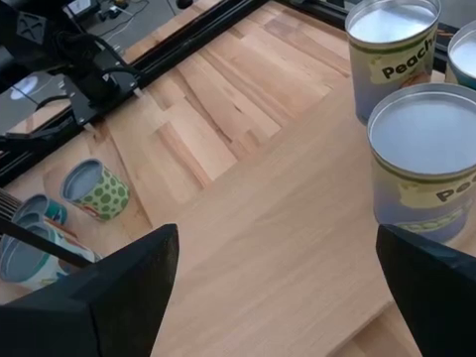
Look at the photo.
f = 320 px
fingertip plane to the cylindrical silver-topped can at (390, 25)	17.3 cm
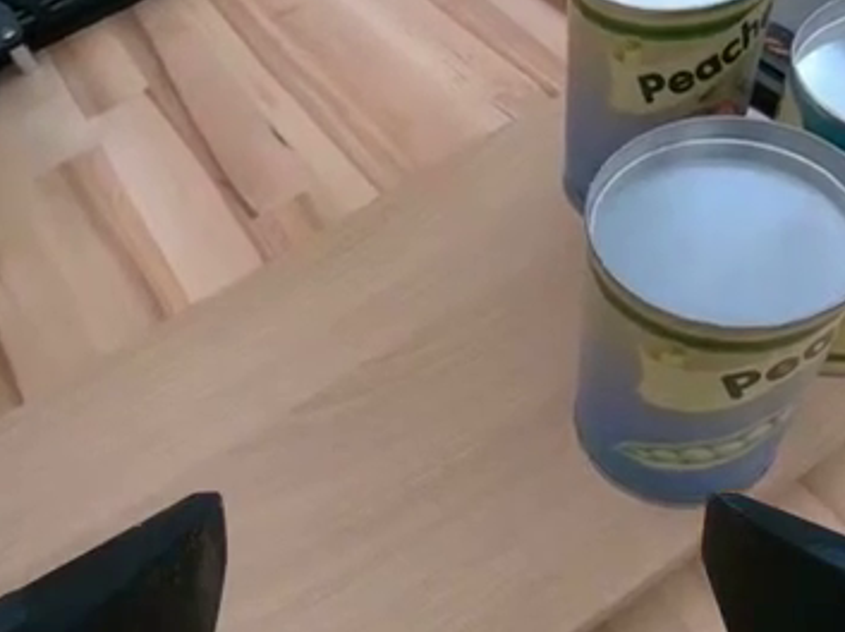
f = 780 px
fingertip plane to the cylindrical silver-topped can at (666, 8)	16.0 cm
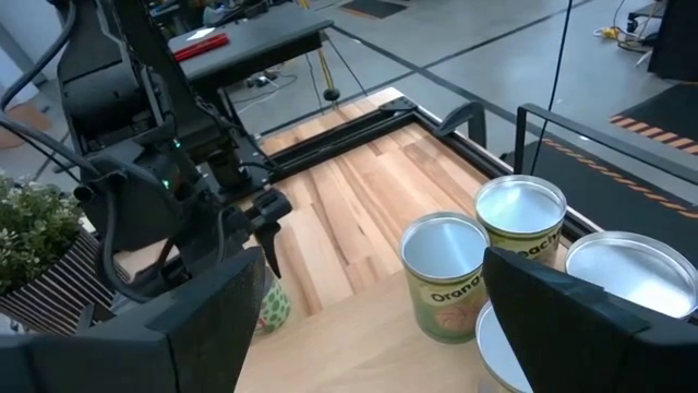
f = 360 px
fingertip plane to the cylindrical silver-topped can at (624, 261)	10.5 cm
